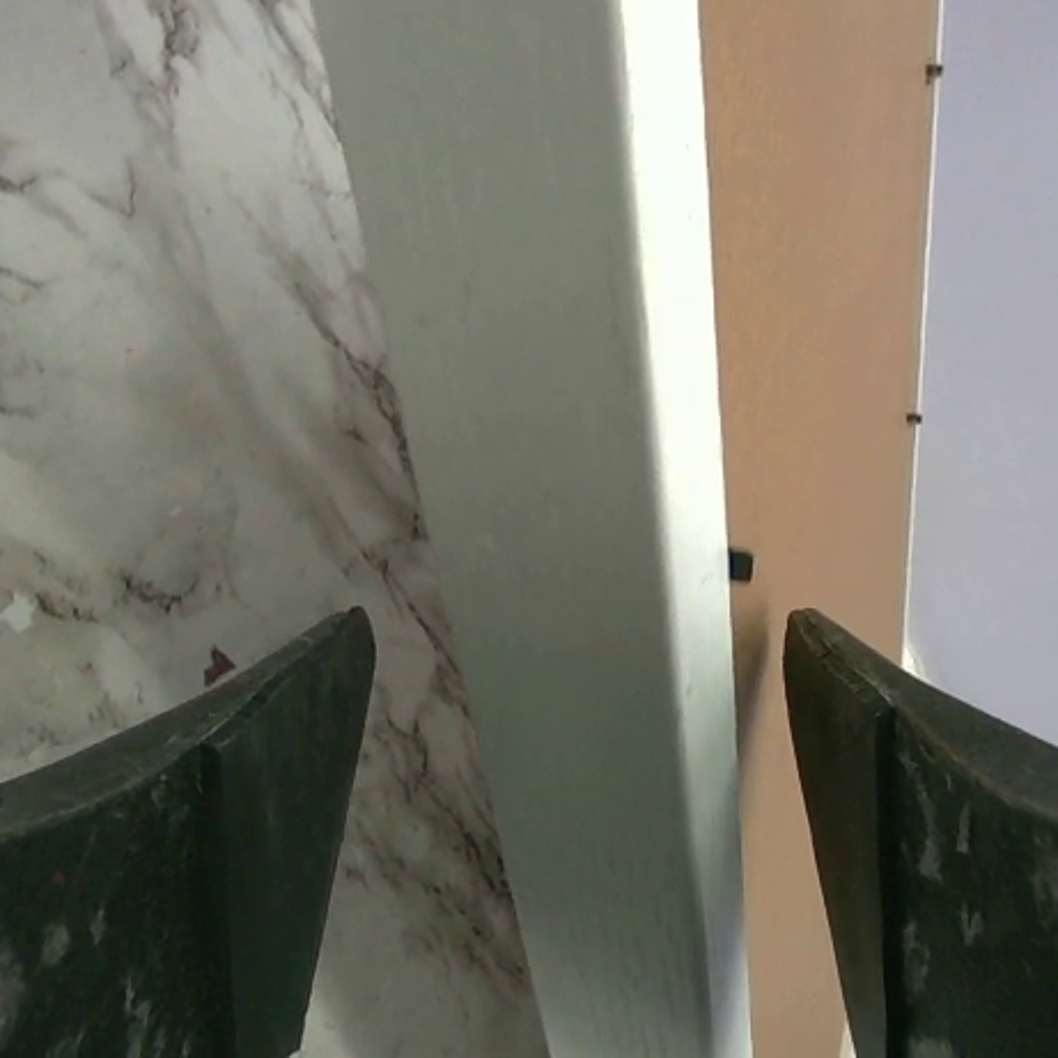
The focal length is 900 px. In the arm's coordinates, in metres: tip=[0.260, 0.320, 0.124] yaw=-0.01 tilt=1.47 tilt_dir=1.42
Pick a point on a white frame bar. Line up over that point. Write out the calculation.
White frame bar: pixel (519, 92)
Spot straight below the gripper: (196, 746)
Error right in the picture ≈ -0.076 m (as if seen from straight overhead; perspective puts the point's pixel right of the landing spot)
Error up in the picture ≈ 0.005 m
Picture right, in the arm's axes = (cos(yaw), sin(yaw)) = (cos(-0.01), sin(-0.01)) = (1.000, -0.010)
Picture up, in the arm's axes = (-sin(yaw), cos(yaw)) = (0.010, 1.000)
Move = error right · picture right + error up · picture up = -0.076 · (1.000, -0.010) + 0.005 · (0.010, 1.000) = (-0.076, 0.006) m
Goal = tip + move = (0.260, 0.320) + (-0.076, 0.006) = (0.184, 0.326) m
Distance to move = √((-0.076)² + 0.006²) = 0.076 m
Lined up already (within 0.02 m)? 0.076 ≥ 0.02, so no
